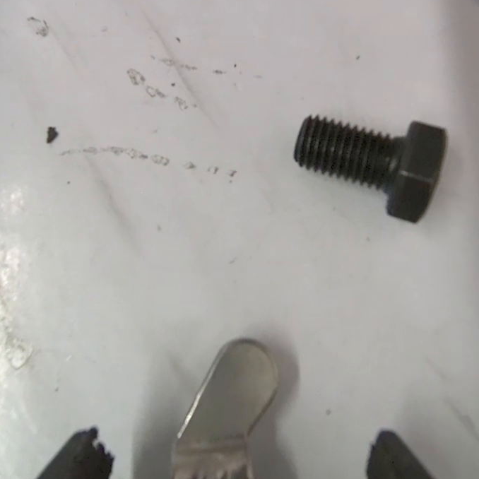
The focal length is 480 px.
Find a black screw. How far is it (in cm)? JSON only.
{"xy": [395, 164], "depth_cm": 10.9}
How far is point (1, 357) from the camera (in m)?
0.117
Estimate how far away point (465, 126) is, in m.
0.130
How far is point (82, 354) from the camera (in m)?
0.117
